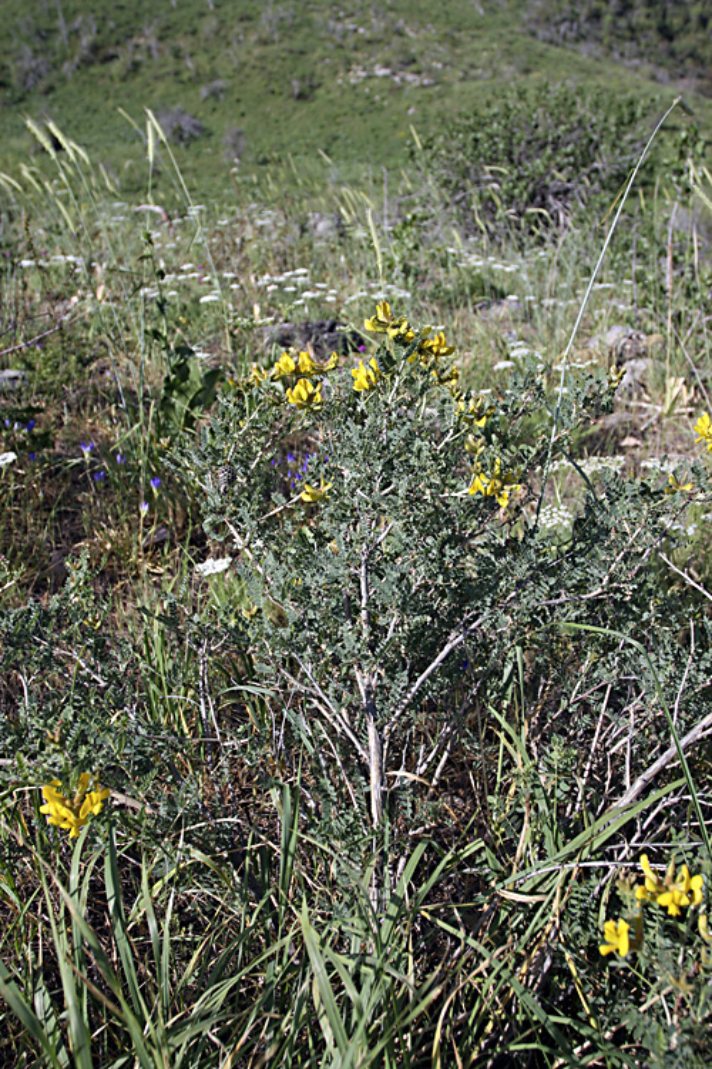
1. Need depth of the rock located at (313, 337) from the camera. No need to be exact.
I'd say 325 centimetres.
